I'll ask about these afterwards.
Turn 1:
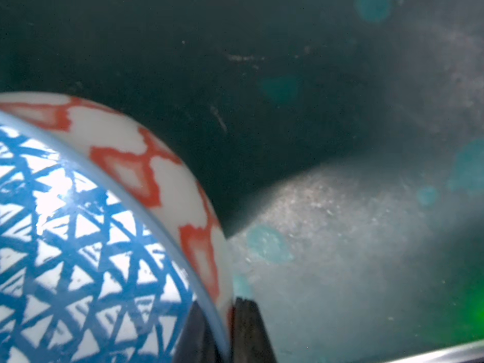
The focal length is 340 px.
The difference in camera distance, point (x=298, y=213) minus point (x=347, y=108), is 1 inch.
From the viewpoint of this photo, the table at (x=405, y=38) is 4 inches away.
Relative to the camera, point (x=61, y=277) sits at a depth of 5 inches.
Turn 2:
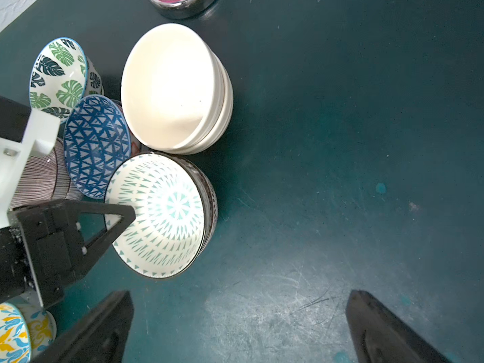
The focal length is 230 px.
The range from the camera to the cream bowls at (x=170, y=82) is 11 inches.
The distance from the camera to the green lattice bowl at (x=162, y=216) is 11 inches.
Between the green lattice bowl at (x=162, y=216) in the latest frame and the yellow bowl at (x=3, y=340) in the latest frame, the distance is 14 inches.
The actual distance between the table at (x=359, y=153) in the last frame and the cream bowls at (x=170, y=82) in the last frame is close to 9 inches.
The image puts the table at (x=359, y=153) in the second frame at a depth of 10 inches.
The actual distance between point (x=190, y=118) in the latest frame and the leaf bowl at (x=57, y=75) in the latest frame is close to 11 inches.
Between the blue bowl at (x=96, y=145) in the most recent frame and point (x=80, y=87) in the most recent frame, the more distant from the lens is point (x=80, y=87) in the most recent frame.
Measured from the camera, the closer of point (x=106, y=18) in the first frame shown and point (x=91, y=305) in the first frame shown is point (x=106, y=18) in the first frame shown.
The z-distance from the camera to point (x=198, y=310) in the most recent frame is 12 inches.
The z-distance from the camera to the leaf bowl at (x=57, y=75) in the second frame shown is 14 inches.
